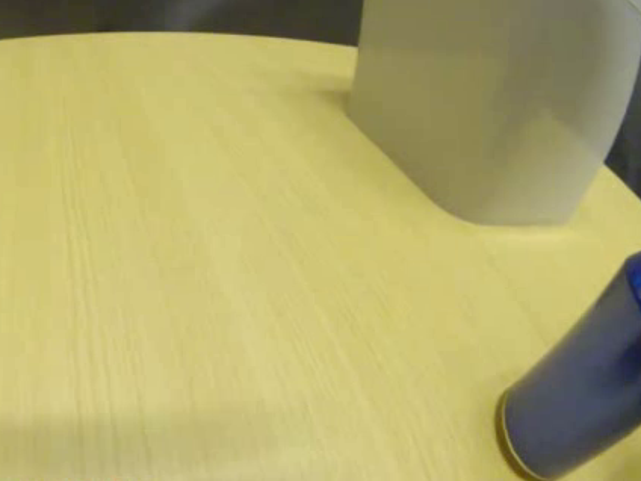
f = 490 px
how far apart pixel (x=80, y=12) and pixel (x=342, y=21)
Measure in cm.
34.1

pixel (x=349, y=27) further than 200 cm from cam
No.

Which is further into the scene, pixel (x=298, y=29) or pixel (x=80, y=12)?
pixel (x=298, y=29)

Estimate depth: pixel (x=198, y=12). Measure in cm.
52.9

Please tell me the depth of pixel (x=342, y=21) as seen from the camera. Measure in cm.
61.5

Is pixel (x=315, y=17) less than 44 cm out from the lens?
No.

